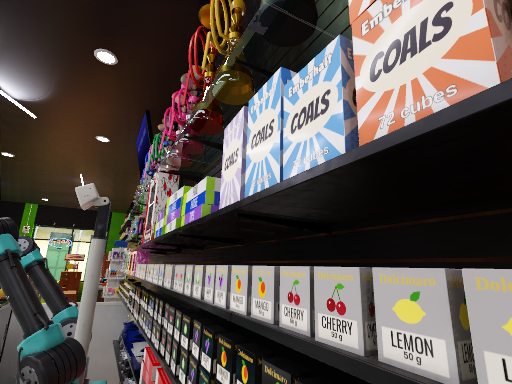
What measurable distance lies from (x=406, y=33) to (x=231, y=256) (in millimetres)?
1207

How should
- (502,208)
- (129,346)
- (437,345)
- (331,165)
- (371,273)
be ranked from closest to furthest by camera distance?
(437,345) < (371,273) < (331,165) < (502,208) < (129,346)

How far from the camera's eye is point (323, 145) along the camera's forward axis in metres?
0.428

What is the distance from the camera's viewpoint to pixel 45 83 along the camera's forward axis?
2.766 m

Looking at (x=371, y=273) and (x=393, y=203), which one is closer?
(x=371, y=273)

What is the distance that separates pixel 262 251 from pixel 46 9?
220.9 cm

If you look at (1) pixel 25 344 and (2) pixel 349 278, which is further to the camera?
(1) pixel 25 344

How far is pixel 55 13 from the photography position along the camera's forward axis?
6.508 ft

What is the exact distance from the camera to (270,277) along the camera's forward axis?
0.495 meters

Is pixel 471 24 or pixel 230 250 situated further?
pixel 230 250

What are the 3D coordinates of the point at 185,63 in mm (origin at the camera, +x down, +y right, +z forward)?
(-1077, -591, 2431)

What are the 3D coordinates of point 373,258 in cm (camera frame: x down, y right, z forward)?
(15.4, 27.2, 67.0)

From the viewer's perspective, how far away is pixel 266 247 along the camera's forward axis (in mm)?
1112

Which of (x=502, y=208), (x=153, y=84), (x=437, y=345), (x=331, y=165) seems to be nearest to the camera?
(x=437, y=345)

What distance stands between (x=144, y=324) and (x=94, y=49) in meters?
2.110

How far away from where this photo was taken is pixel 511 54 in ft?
0.876

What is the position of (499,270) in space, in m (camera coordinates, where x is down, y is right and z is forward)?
(0.057, 0.176, 0.210)

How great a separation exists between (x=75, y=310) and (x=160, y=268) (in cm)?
37.7

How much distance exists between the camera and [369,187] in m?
0.443

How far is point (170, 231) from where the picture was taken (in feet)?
4.040

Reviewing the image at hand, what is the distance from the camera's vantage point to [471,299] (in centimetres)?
22.3

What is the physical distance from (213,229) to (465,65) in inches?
33.06

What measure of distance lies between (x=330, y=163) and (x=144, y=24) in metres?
2.211
